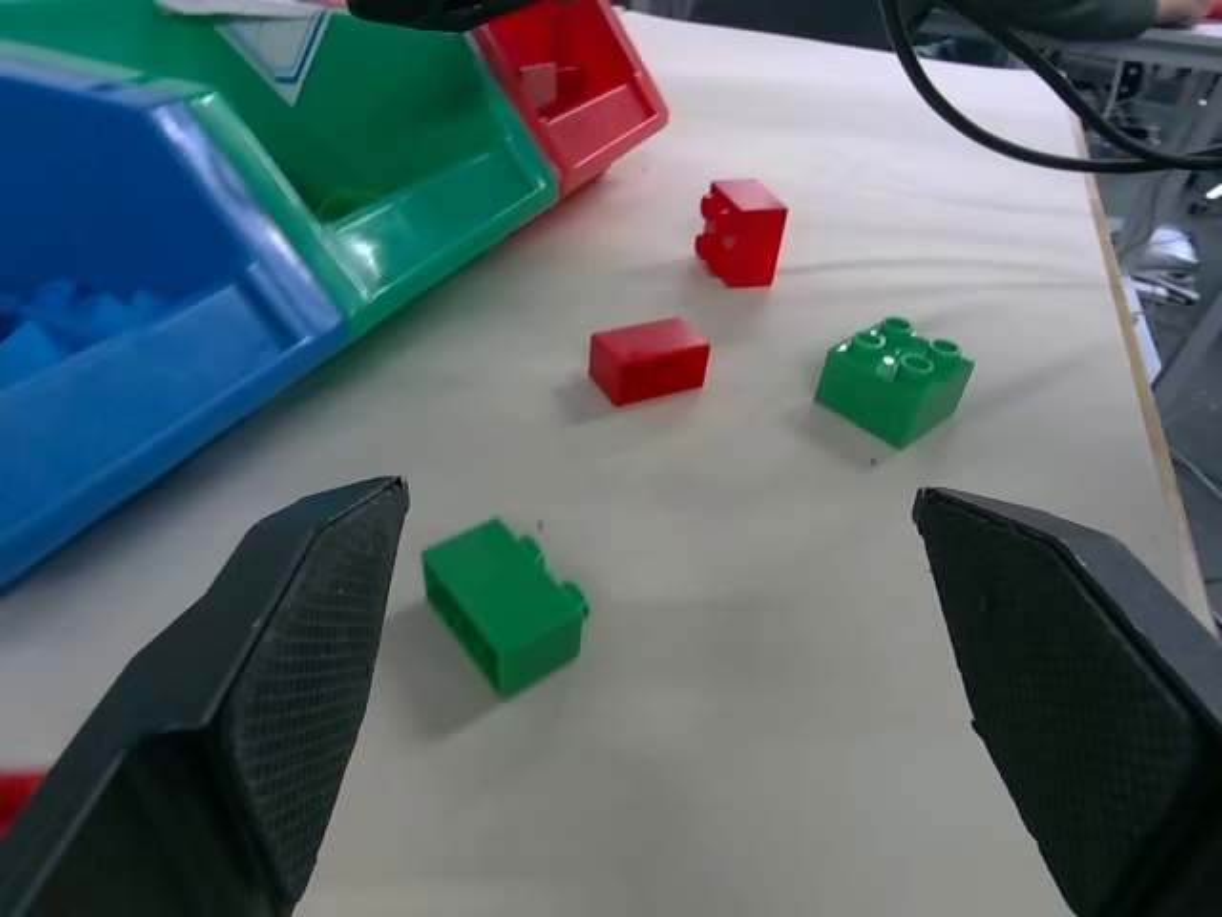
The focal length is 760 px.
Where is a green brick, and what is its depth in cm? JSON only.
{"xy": [898, 383], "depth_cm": 21.3}
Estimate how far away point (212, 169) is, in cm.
17.7
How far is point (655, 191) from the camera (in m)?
0.365
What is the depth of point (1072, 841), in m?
0.069
